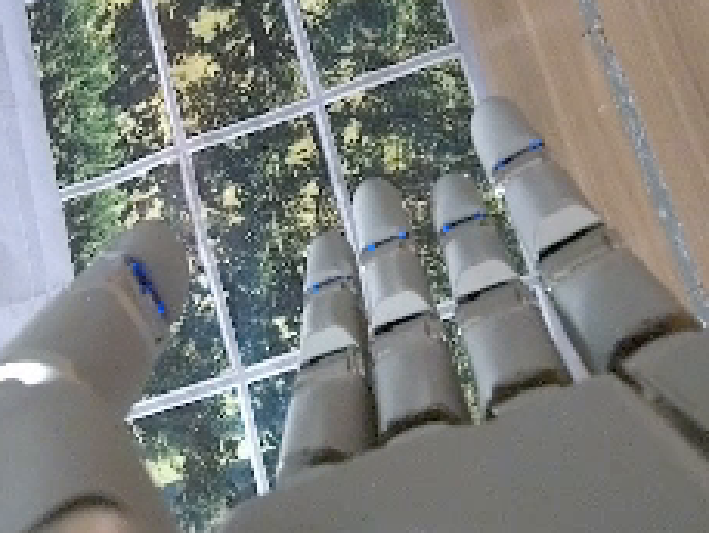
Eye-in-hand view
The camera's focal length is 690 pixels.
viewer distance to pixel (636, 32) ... 0.26 m.
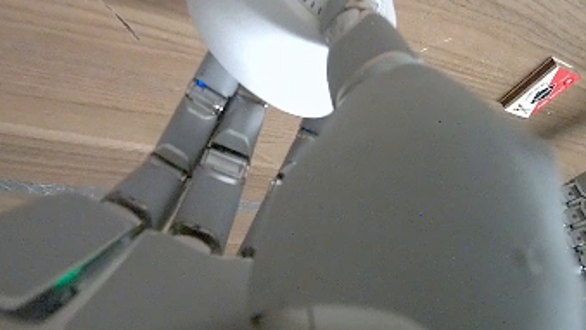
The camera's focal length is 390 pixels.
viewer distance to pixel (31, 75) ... 0.26 m.
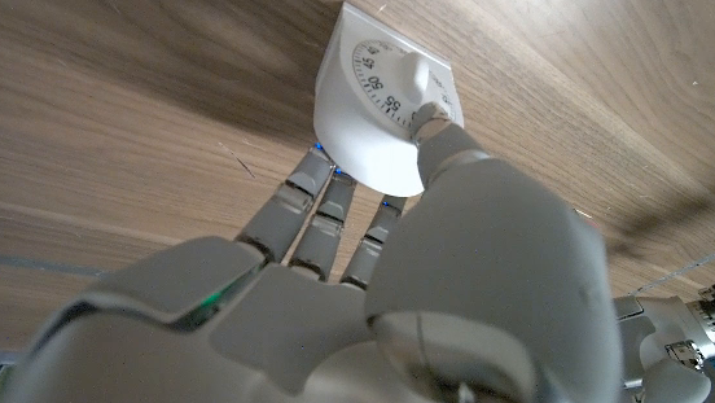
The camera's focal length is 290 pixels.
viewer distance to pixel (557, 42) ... 0.20 m.
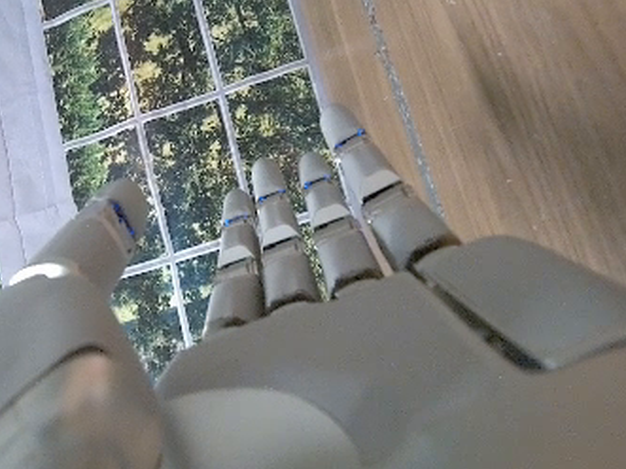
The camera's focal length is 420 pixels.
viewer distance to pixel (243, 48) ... 0.58 m.
